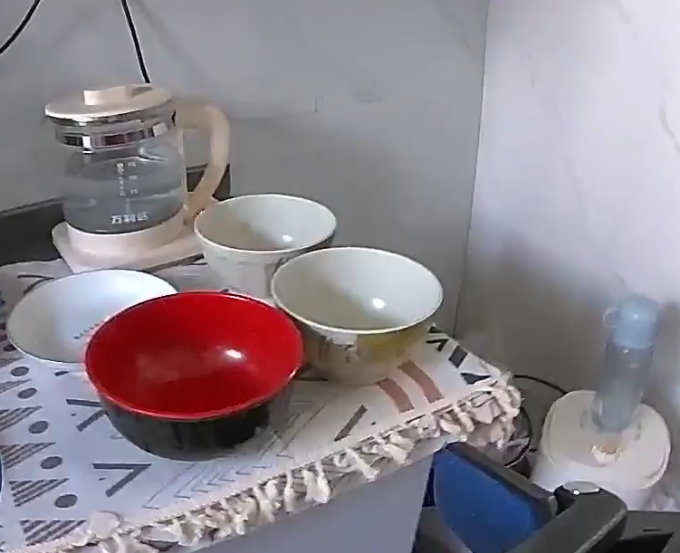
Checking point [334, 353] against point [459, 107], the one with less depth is point [334, 353].
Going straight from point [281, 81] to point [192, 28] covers 16.7 centimeters.
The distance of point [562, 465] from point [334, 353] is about 48.5 centimeters.
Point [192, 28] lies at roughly 85.3 centimeters from the camera.
